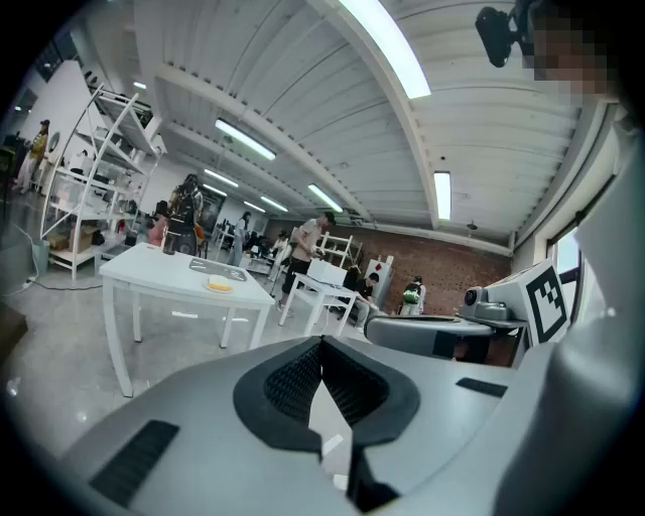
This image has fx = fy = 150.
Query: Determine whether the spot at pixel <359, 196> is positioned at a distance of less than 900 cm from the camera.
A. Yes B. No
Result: A.
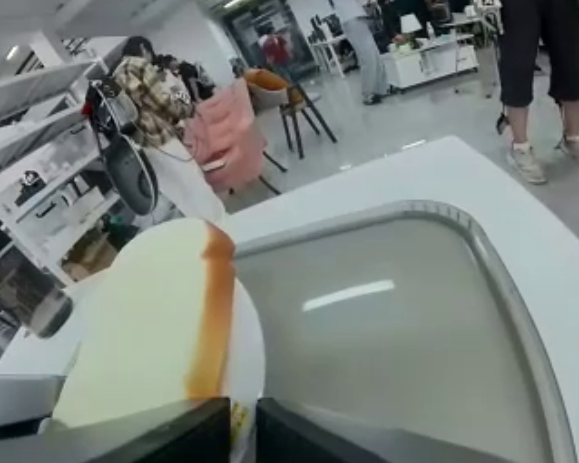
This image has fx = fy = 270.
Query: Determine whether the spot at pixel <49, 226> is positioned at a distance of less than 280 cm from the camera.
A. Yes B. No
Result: A.
